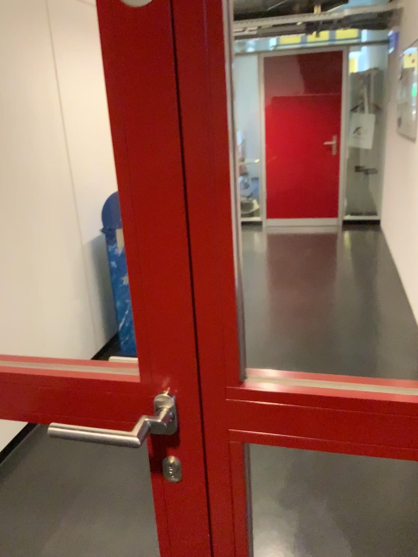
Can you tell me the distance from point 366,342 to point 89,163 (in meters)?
2.11

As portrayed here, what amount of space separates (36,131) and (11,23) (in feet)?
1.58

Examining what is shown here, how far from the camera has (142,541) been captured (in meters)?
1.79

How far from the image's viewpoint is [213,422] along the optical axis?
716 millimetres

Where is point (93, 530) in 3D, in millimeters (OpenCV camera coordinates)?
(-436, 956, 1860)

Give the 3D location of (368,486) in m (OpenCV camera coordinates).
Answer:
(0.65, 0.85, 2.01)

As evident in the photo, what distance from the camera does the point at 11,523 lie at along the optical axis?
1.91m

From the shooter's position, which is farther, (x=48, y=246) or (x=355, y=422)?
(x=48, y=246)

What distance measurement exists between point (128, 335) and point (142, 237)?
105 inches

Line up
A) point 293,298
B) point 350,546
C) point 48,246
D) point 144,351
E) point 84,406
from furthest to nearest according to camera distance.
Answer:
point 48,246 > point 350,546 > point 293,298 > point 84,406 > point 144,351

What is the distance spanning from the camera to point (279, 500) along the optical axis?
6.36ft

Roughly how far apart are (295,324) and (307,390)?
2.98 ft

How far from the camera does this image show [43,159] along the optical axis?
2539mm

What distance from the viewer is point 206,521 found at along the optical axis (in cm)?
78

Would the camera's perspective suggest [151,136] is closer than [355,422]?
Yes

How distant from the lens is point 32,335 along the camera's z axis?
248 cm

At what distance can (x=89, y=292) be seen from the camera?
10.1 ft

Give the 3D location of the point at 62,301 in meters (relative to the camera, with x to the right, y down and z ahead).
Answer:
(-0.82, 0.13, 2.74)

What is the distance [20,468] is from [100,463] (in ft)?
1.19

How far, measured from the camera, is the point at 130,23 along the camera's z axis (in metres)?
0.57

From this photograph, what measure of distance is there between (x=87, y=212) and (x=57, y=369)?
7.81 ft

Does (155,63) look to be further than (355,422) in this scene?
No

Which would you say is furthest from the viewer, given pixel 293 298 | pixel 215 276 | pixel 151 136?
pixel 293 298
